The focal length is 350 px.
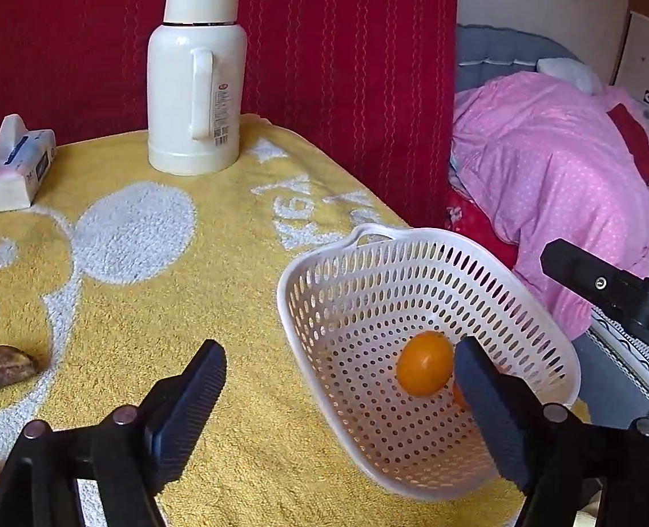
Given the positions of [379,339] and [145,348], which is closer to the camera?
[145,348]

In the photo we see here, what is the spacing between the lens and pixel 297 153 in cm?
48.9

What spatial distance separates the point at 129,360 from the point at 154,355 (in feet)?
0.065

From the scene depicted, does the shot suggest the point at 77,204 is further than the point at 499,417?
Yes

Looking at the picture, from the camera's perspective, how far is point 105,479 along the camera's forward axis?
53 millimetres

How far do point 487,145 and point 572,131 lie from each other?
0.324 meters

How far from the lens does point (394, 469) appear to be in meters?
0.183

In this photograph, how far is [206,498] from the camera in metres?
0.156

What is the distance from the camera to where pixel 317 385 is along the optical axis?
5.87 inches

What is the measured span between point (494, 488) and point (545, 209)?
939mm

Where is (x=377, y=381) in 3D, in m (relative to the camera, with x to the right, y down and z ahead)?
(0.036, 0.082, 0.232)

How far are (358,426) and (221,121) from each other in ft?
1.148

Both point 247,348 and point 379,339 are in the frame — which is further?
point 379,339

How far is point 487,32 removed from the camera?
119.1cm

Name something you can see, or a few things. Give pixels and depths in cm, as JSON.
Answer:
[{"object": "yellow-towelled bench", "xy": [229, 443], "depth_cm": 18.4}]

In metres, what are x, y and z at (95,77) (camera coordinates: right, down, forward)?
(-0.515, -0.403, 0.573)

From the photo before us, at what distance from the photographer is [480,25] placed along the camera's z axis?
1202mm

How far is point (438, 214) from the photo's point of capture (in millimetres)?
1216
